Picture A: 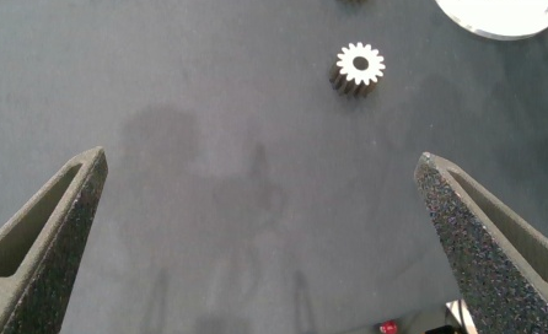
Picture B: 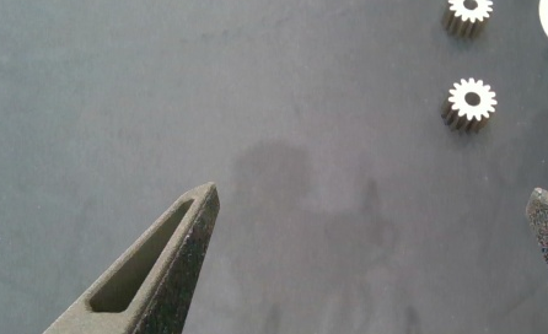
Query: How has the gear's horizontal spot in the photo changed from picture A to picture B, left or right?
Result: right
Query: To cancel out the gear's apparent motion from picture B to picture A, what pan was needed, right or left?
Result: left
